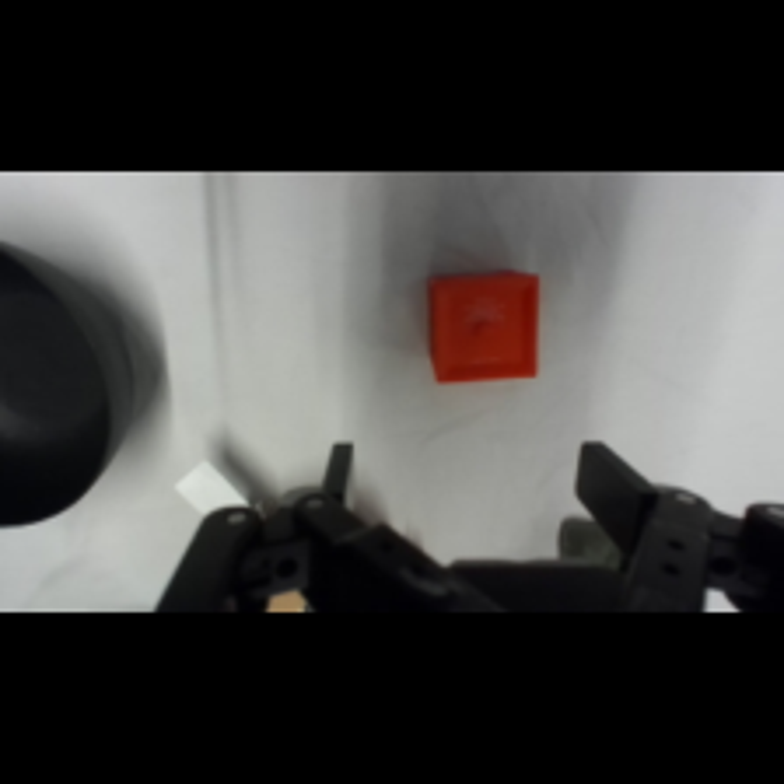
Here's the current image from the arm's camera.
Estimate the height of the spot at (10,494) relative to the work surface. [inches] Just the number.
1.5
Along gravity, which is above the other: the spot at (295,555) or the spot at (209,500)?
spot at (295,555)
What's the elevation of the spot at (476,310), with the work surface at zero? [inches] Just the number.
1.9
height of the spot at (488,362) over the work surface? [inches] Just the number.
1.9
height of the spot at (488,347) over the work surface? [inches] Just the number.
1.9
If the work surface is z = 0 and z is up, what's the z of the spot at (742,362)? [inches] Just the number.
0.0
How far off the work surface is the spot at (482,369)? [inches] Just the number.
1.9
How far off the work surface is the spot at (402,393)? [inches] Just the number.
0.0
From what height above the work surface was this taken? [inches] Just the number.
10.9
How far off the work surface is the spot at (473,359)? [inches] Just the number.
1.9
